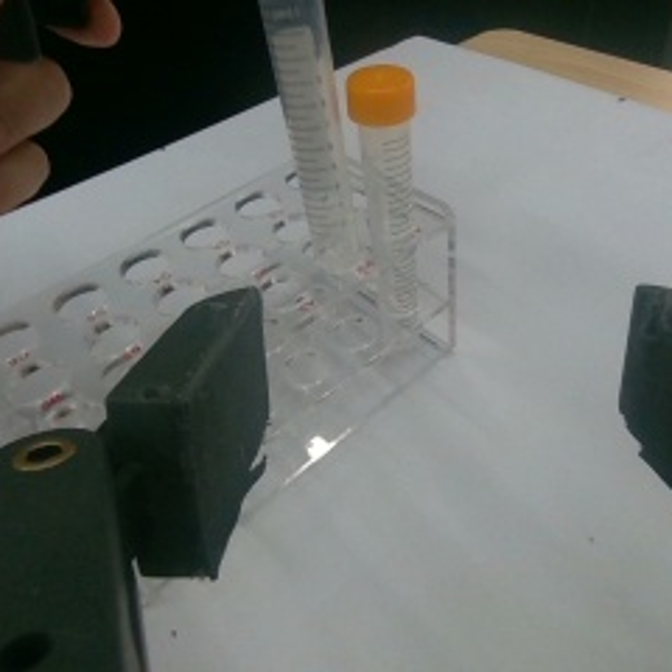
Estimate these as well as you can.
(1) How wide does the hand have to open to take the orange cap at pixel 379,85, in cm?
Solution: 2.0 cm
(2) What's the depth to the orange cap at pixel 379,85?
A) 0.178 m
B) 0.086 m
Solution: A)
